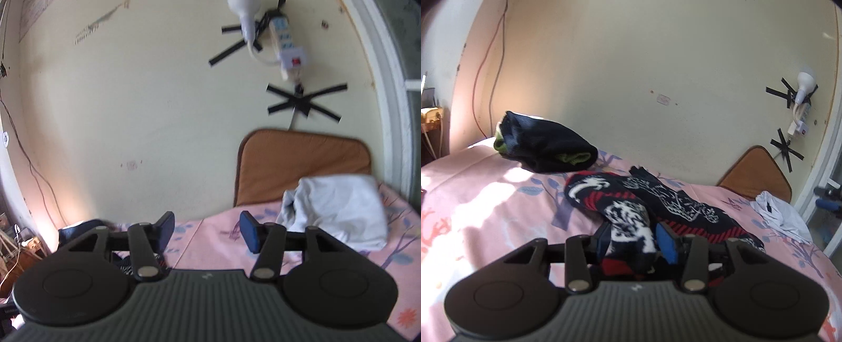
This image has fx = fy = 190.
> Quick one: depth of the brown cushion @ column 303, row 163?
0.438m.
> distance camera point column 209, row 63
0.408m.
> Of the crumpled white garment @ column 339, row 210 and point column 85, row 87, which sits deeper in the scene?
Point column 85, row 87.
